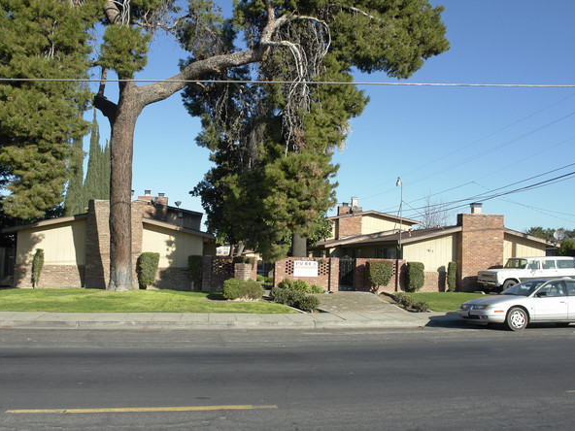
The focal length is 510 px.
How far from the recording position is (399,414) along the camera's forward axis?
632 cm

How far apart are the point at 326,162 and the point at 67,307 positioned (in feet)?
35.4

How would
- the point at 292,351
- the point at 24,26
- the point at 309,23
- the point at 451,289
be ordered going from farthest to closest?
the point at 451,289 > the point at 309,23 > the point at 24,26 > the point at 292,351

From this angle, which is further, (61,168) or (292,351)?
(61,168)

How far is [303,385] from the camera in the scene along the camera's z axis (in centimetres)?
761

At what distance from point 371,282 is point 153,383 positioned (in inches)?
741

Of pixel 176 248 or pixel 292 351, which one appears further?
pixel 176 248

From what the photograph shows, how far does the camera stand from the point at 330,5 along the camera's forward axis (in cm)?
2297

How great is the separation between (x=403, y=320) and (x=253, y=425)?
35.9 feet

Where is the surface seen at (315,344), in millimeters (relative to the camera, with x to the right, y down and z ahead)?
(625, 2909, 11608)

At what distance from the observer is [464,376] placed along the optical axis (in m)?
8.47

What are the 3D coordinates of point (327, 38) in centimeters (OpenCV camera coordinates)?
(184, -809, 2344)

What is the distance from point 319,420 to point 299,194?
566 inches

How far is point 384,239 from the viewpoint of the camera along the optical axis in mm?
29961

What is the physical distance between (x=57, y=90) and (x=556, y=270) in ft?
80.1

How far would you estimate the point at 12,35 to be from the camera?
64.0 feet

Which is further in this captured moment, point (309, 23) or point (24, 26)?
point (309, 23)

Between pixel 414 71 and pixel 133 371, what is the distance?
19.5 metres

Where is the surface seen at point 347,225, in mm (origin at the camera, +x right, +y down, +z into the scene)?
(4465, 762, 38419)

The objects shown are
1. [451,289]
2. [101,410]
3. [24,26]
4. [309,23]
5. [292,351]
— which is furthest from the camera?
[451,289]

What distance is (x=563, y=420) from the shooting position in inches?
243

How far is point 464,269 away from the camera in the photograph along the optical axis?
1089 inches

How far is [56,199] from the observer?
20.8 m
